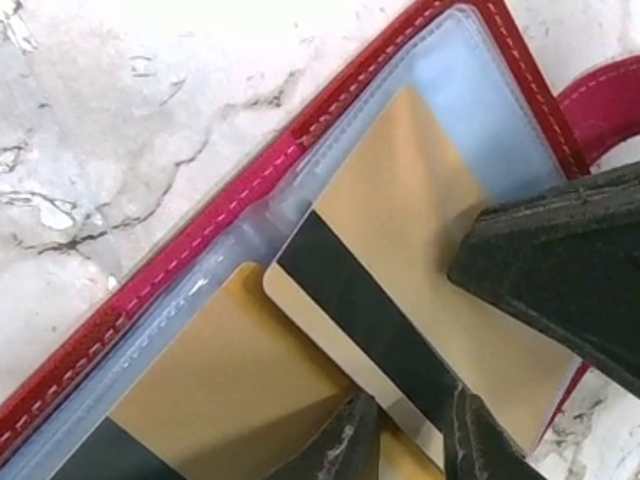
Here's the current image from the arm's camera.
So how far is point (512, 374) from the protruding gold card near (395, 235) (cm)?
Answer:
5.0 cm
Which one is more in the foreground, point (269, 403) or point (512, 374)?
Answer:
Point (269, 403)
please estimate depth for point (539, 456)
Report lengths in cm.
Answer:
19.5 cm
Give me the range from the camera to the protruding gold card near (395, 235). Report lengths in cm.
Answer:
15.1 cm
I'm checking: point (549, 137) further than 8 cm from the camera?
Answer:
Yes
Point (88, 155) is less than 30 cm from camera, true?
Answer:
Yes
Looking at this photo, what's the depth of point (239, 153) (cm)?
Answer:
14.1 cm
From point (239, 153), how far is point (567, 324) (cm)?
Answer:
7.1 cm
